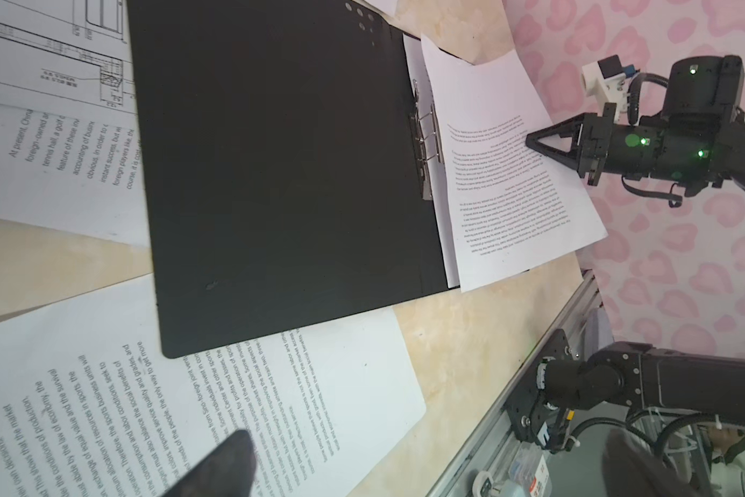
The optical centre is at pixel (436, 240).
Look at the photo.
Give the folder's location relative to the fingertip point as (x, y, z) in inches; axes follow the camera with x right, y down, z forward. -4.4, -2.5, 8.3
